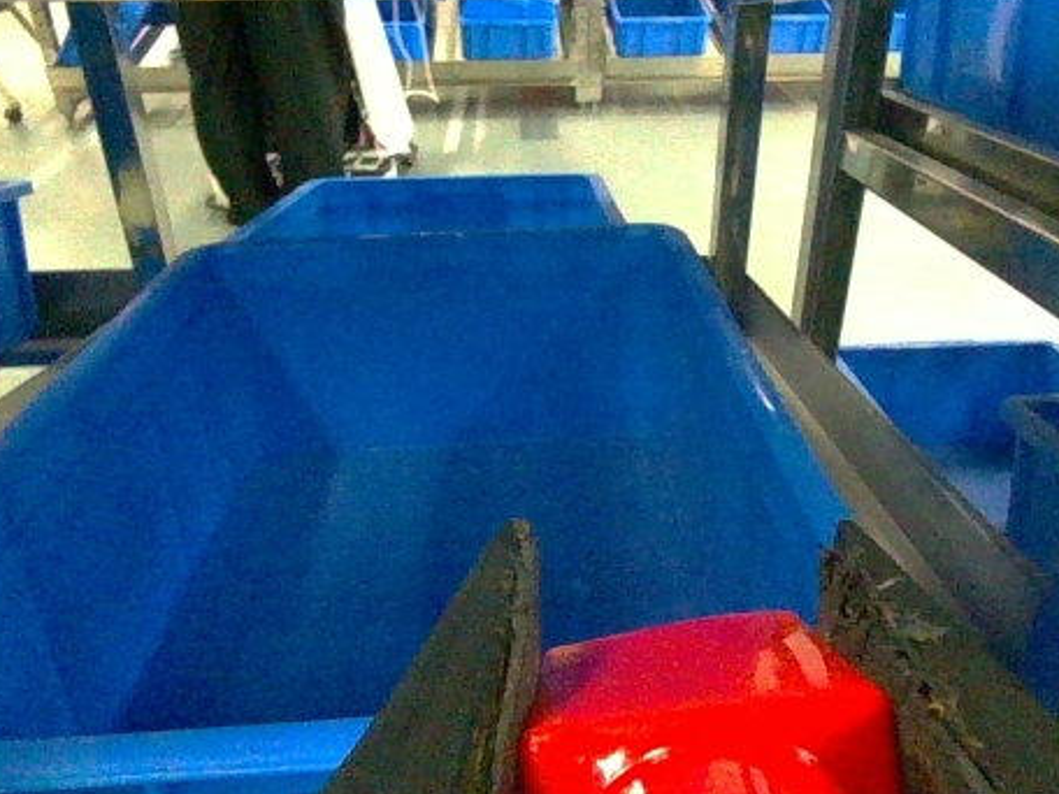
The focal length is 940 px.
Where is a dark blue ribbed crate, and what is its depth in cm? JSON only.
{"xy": [298, 525], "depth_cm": 60.7}
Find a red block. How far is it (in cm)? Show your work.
Location: (714, 748)
Endpoints: (523, 742), (895, 742)
Size in pixels = 895 - 523 = 372 px
True size: about 3.1 cm
Distance = focal length * true size / size in pixels = 940 * 3.1 / 372 = 7.8 cm
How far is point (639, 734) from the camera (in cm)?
7.4
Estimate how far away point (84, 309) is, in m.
1.102
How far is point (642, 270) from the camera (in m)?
0.641
